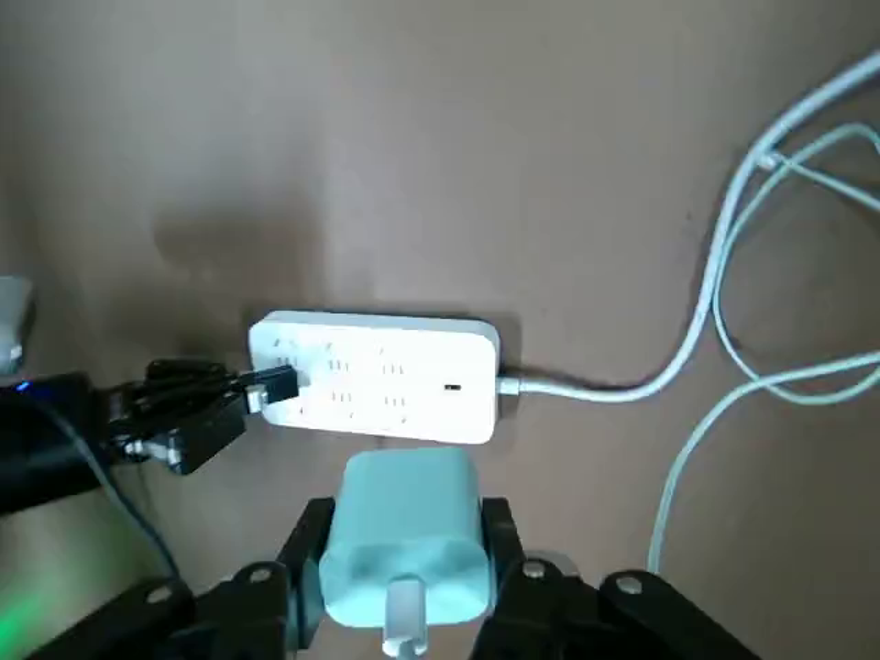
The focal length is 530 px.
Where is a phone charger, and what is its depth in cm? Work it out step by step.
Pixel: (400, 536)
Edges: (327, 540), (481, 534)
Span in the image = sqrt((481 - 327)^2 + (540 - 534)^2) = 154 px
Actual span ≈ 3.7 cm
Distance = focal length * actual span / span in the image = 530 * 3.7 / 154 = 12.7 cm
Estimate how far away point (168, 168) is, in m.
0.386
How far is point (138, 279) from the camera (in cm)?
42.5
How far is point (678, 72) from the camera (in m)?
0.310
